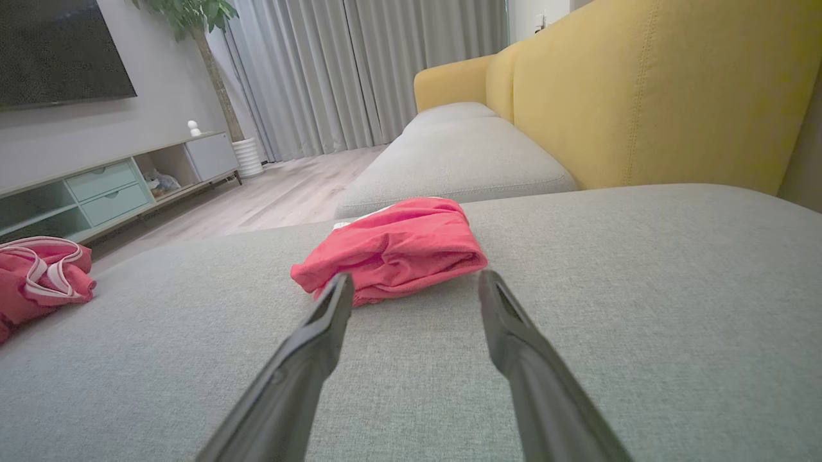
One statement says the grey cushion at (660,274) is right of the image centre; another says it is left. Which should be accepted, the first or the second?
the first
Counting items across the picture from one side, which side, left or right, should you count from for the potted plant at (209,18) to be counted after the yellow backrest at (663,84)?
right
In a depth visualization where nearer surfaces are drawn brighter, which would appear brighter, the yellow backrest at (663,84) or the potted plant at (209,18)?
the yellow backrest
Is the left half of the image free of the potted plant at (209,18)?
no
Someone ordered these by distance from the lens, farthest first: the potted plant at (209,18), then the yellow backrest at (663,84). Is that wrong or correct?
correct
